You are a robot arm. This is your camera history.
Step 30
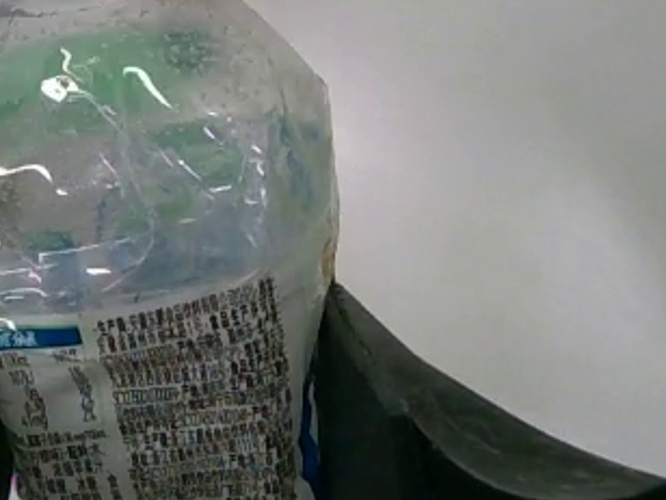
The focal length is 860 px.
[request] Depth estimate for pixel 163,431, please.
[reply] Approx. 4.3 inches
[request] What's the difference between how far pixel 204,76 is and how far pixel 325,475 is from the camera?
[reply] Approx. 1.4 inches
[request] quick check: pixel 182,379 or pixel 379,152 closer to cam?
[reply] Pixel 182,379
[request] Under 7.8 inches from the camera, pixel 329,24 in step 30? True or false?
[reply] False
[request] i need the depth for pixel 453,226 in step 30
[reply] Approx. 16.5 inches
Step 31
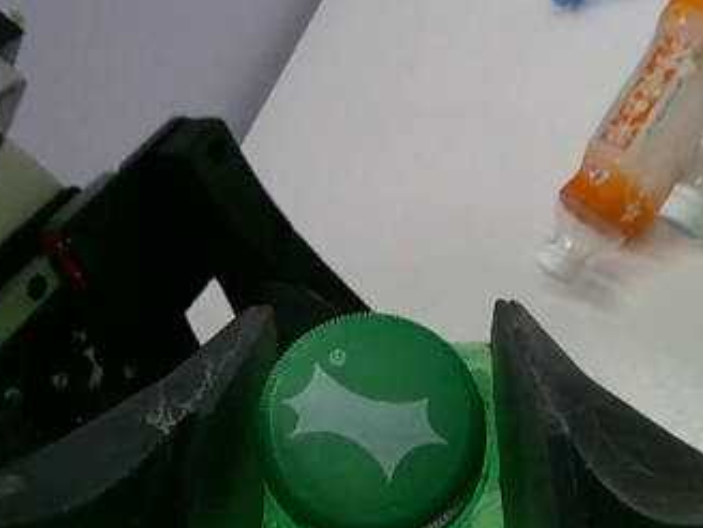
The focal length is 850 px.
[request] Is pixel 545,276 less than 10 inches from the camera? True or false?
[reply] False
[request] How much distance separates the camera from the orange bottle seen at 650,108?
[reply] Approx. 19.9 inches
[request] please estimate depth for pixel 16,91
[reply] Approx. 7.6 inches
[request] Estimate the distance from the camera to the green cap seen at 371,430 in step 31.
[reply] Approx. 4.6 inches
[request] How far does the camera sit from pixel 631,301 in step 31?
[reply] Approx. 20.9 inches
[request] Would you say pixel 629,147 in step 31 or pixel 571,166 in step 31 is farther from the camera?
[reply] Pixel 571,166 in step 31
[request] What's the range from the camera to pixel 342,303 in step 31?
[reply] Approx. 10.3 inches
